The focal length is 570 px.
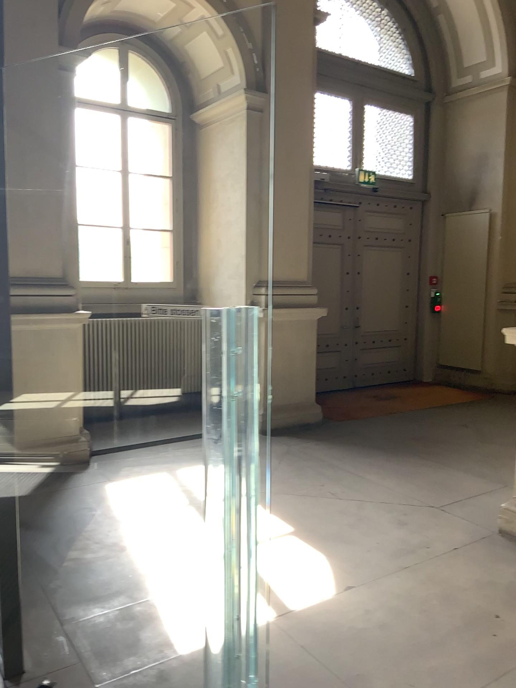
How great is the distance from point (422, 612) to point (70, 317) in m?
3.43

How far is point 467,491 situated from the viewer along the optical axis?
4336mm

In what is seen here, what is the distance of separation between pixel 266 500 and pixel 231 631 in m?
2.55

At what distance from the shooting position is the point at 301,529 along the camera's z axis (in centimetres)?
366

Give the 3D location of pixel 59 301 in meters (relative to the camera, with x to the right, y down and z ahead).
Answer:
(-1.62, -0.29, 4.70)

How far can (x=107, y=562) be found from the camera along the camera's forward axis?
3.22 m

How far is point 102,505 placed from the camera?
3.94m

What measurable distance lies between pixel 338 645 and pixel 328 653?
0.25 feet

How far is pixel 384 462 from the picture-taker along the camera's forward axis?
4.99m

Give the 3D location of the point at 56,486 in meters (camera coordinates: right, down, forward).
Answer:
(-1.50, 1.12, 4.29)

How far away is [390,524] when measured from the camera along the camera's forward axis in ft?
12.3

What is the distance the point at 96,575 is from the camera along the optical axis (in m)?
3.08

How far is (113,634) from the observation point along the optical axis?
257cm

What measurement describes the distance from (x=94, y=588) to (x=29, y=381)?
2247 millimetres

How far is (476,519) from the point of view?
3.87 metres

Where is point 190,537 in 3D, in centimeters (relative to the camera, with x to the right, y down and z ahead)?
(-41, 124, 353)
